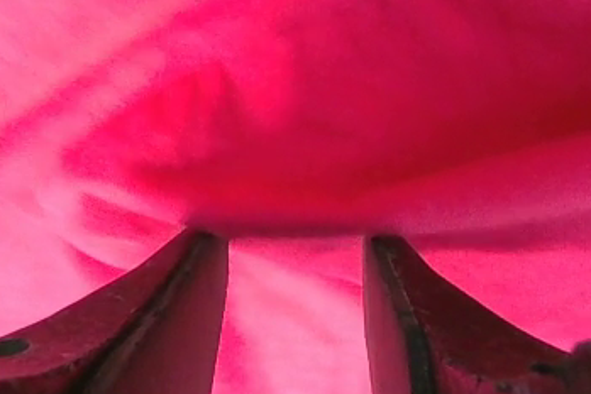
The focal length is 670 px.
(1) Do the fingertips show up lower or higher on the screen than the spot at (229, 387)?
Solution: Higher
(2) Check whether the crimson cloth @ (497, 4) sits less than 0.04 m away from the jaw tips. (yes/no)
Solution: No
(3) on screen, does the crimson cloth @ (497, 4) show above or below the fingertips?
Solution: Above
